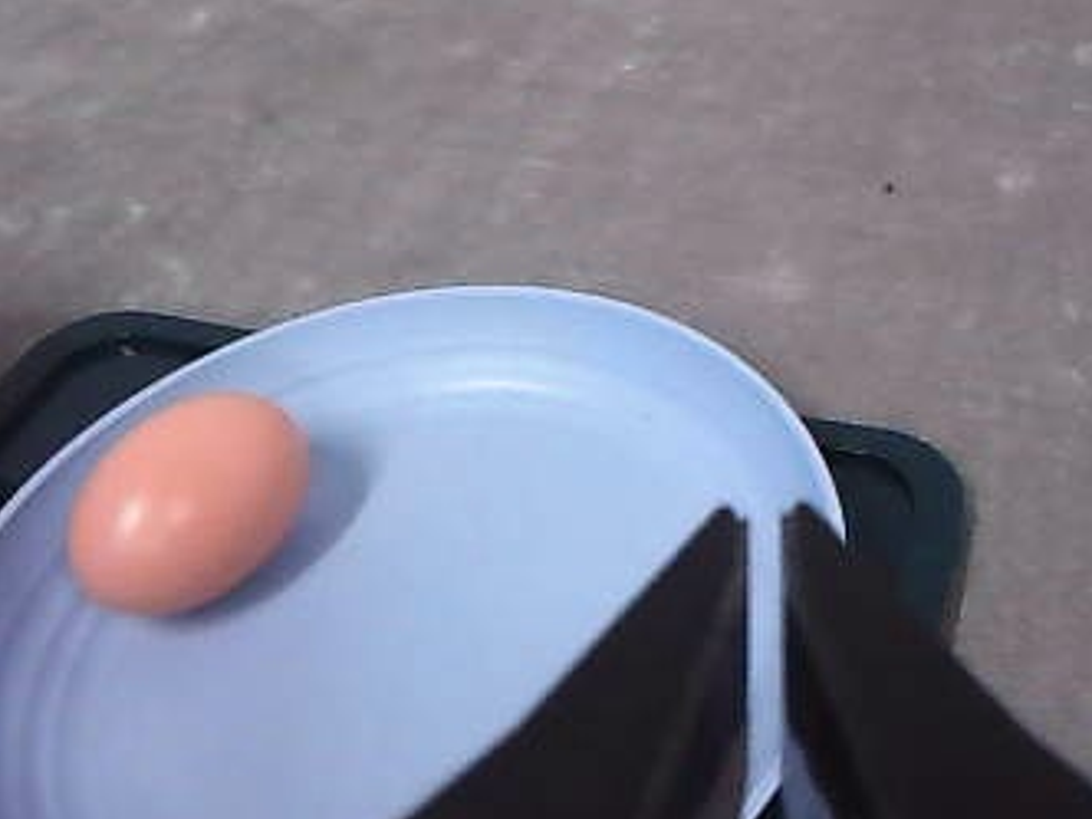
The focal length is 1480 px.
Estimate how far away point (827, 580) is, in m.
0.107
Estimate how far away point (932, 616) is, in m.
0.342
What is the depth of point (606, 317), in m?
0.396
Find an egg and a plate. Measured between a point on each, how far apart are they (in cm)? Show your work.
Egg: at (192, 495), depth ≈ 33.9 cm
Plate: at (126, 787), depth ≈ 31.5 cm
Gap in the image plane ≈ 5.7 cm
Depth gap = 33.9 - 31.5 = 2.4 cm
Straight-line distance = sqrt(gap in the image plane^2 + depth gap^2) = sqrt(5.7^2 + 2.4^2) = 6.2 cm
